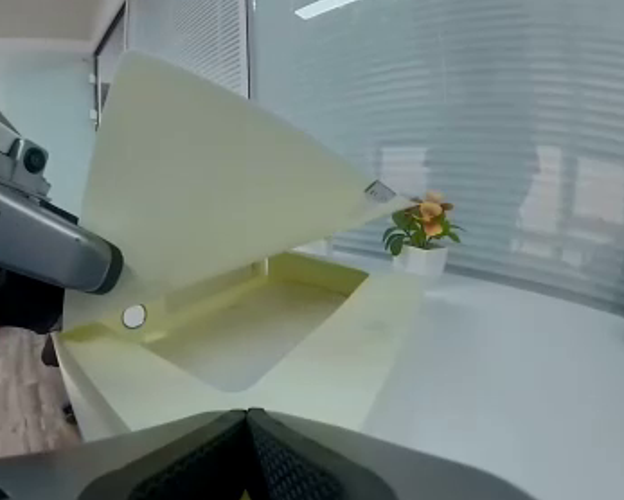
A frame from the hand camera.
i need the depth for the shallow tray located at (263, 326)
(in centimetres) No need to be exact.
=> Estimated at 29 cm.
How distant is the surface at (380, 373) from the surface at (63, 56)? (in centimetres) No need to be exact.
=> 298 cm or so.
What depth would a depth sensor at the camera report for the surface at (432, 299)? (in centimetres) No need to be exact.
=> About 40 cm.
